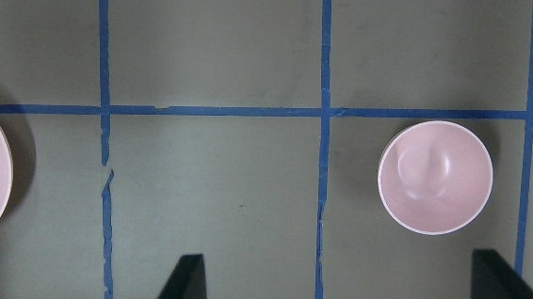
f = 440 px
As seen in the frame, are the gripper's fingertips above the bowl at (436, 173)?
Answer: No.
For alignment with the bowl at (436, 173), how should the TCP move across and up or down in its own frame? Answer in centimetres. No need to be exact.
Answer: Right 14 centimetres and down 6 centimetres.
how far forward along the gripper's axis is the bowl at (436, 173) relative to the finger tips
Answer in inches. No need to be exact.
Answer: Around 13 inches.
